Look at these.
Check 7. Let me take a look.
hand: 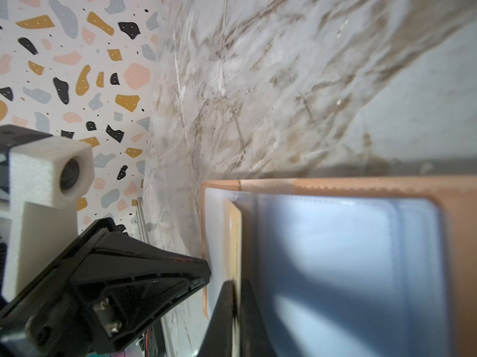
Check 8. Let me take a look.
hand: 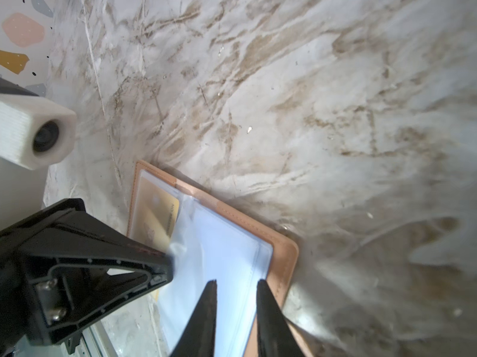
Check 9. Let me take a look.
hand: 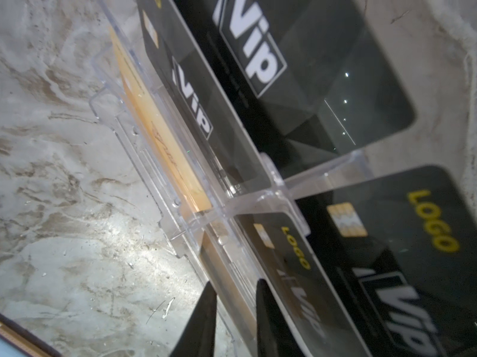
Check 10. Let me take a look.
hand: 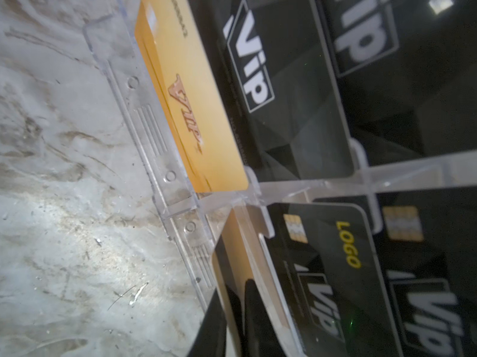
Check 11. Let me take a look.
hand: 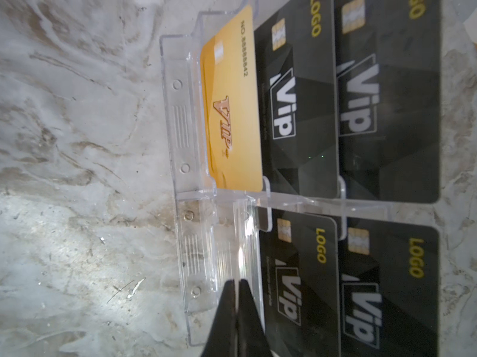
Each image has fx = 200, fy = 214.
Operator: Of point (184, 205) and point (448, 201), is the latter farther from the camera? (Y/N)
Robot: Y
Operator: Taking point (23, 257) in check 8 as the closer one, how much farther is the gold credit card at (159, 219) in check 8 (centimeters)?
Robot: 7.1
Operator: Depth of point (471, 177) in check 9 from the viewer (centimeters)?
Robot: 14.5
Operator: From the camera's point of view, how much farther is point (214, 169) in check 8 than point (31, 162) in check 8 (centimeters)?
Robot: 4.5
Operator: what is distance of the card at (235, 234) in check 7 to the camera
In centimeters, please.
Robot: 11.6
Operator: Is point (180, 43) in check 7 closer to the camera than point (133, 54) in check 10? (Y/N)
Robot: N
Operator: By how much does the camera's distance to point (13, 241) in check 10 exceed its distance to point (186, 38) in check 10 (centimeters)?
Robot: 5.7
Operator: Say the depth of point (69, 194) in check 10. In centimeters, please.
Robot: 13.2
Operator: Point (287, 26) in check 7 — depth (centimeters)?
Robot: 10.5
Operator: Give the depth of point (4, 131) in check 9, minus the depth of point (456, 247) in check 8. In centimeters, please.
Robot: 9.1
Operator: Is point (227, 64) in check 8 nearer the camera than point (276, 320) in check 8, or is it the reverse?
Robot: point (276, 320) in check 8
